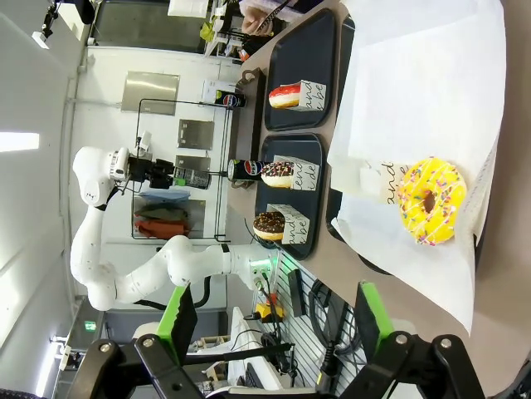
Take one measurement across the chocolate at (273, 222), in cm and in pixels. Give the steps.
Real span ≈ 6.5 cm
Edge pixels: (254, 222), (284, 222)
Span in the image = 284 − 254 = 30 px
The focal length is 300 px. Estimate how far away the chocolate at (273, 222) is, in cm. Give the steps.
Distance from the camera = focal length × real span / span in the image = 300 × 6.5 / 30 = 65.0 cm
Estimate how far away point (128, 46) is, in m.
3.50
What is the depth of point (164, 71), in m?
3.67
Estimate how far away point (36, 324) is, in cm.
252.0
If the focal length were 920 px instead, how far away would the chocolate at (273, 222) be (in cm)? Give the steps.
Distance from the camera = focal length × real span / span in the image = 920 × 6.5 / 30 = 199.3 cm
